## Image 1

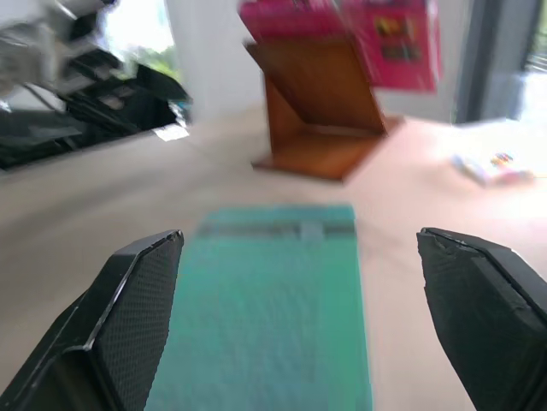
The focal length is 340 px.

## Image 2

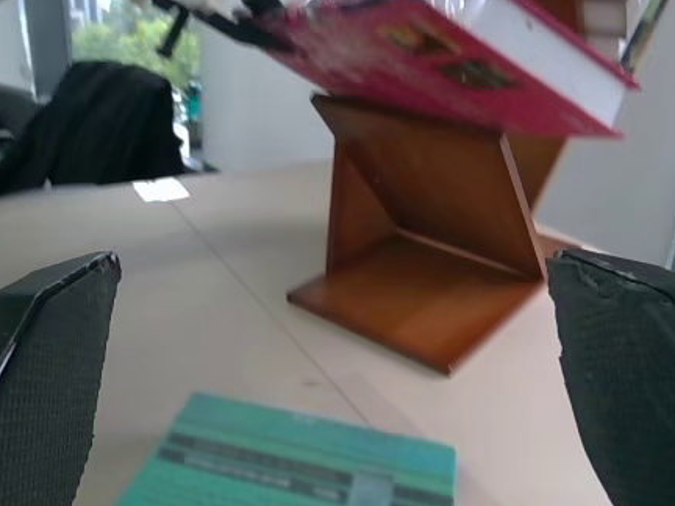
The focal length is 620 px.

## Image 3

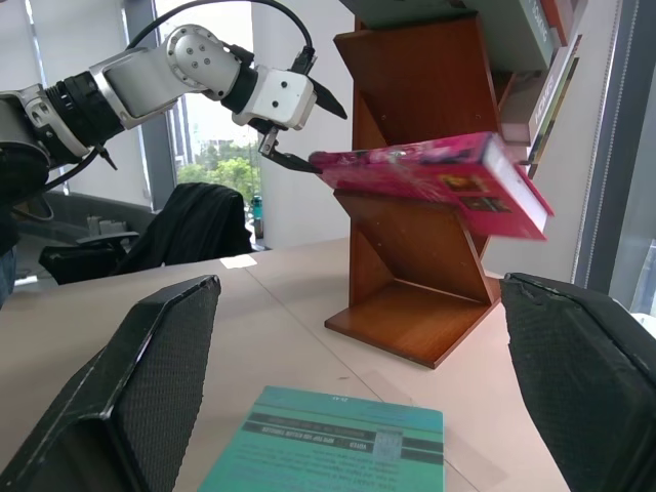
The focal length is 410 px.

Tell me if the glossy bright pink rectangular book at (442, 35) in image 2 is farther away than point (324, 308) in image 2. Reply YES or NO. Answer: NO.
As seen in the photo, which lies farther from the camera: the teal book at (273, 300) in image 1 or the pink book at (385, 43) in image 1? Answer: The pink book.
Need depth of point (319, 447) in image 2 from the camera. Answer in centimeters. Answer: Roughly 33.5 cm.
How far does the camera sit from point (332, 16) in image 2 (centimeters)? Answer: Close to 31.0 cm.
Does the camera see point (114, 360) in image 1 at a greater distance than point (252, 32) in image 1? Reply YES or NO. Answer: NO.
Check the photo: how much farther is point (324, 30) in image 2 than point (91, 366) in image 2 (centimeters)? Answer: Depth difference is 24.7 cm.
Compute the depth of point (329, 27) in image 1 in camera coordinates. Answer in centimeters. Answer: Looks like 36.3 cm.
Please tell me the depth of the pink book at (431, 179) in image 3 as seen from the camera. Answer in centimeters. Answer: Looks like 35.3 cm.
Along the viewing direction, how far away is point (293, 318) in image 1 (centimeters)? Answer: Approximately 22.3 cm.
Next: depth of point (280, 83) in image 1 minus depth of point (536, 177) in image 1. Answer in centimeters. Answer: Point (280, 83) in image 1 is farther by 13.1 cm.
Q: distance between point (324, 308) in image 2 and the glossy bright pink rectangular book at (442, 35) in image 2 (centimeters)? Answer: approx 26.1 cm
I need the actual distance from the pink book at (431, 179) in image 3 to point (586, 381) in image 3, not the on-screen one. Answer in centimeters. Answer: Just about 30.2 cm.
